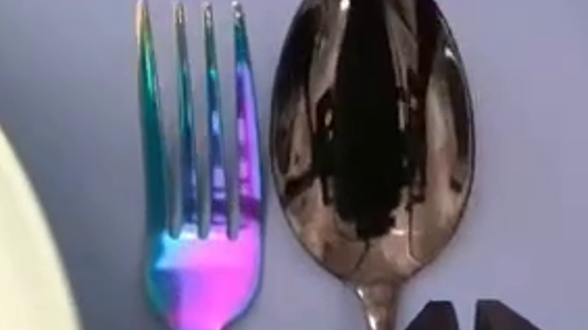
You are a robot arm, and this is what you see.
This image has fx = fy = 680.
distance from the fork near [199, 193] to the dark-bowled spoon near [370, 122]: 4.3 centimeters
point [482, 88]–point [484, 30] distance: 1.4 centimeters
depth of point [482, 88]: 15.7 centimeters
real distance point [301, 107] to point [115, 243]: 5.2 centimeters
